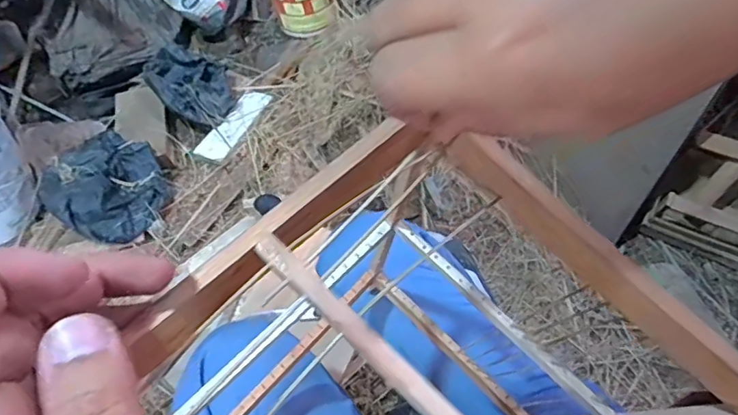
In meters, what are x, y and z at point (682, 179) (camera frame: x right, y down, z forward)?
(0.660, -0.059, 1.060)

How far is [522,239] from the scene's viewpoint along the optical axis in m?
1.077

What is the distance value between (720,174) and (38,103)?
162.5 centimetres

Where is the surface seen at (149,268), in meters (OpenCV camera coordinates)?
(-0.078, 0.022, 0.192)

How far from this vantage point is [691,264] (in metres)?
1.059

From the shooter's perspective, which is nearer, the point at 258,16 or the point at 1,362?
the point at 1,362

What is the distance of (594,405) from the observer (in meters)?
0.335

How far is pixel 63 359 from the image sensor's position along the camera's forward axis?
0.144 meters

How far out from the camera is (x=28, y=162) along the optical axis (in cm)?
121.4

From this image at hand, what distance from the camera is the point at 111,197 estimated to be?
3.809 feet

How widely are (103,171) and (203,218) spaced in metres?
0.227

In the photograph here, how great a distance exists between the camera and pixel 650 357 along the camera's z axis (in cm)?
94.6

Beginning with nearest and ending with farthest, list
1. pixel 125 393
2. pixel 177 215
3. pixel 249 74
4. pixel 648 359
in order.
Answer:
pixel 125 393 < pixel 648 359 < pixel 177 215 < pixel 249 74

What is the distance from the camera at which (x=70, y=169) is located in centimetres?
114.6

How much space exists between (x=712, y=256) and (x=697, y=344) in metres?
0.992

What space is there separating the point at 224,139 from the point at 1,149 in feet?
1.417

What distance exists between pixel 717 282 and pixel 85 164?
1352 mm

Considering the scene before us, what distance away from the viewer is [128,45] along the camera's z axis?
55.41 inches

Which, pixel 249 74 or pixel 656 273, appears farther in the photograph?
pixel 249 74

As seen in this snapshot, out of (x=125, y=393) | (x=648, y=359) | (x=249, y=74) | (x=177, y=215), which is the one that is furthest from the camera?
(x=249, y=74)

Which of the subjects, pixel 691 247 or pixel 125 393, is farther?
pixel 691 247

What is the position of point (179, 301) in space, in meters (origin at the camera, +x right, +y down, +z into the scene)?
(-0.073, 0.037, 0.206)

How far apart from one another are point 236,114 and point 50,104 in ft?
1.668
